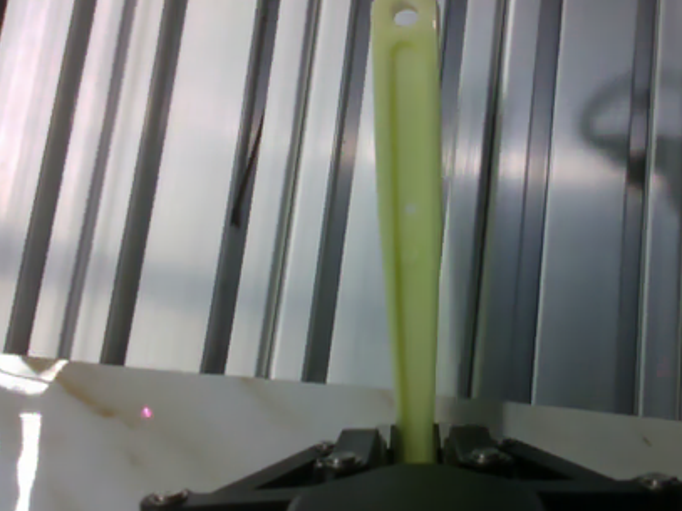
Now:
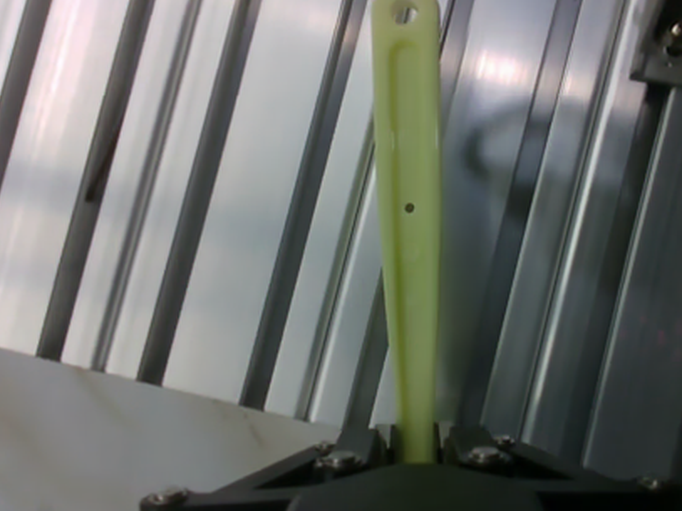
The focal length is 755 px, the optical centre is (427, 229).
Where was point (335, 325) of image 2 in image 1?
[484, 305]
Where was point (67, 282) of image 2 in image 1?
[221, 301]
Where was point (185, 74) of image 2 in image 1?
[308, 96]
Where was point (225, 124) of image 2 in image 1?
[350, 136]
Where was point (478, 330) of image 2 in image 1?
[620, 291]
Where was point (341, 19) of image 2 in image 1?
[444, 27]
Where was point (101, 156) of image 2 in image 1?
[239, 180]
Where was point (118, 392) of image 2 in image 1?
[284, 399]
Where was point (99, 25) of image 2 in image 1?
[223, 64]
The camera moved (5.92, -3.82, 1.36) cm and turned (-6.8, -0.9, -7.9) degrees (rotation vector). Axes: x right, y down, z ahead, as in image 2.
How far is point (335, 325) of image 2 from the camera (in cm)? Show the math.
In image 1: (484, 305)
Lens distortion: small
Without the rotation = (484, 305) rotated by (6.8, 0.9, 7.9) degrees = (491, 223)
Disparity in x = 491 - 335 = 156 px
Pixels from centre = 491 - 427 = 64 px
Depth = (focal length × move right - pixels from centre × move ahead) / disparity = (755 × 5.92 - 64 × 1.36) / 156 = (4469.6 - 87.04) / 156 = 4382.56 / 156 = 28.1 cm
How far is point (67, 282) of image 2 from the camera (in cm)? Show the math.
In image 1: (221, 301)
Lens distortion: small
Without the rotation = (221, 301) rotated by (6.8, 0.9, 7.9) degrees = (232, 183)
Disparity in x = 232 - 67 = 165 px
Pixels from centre = 232 - 427 = -195 px
Depth = (focal length × move right - pixels from centre × move ahead) / disparity = (755 × 5.92 - (-195) × 1.36) / 165 = (4469.6 - (-265.2)) / 165 = 4734.8 / 165 = 28.7 cm
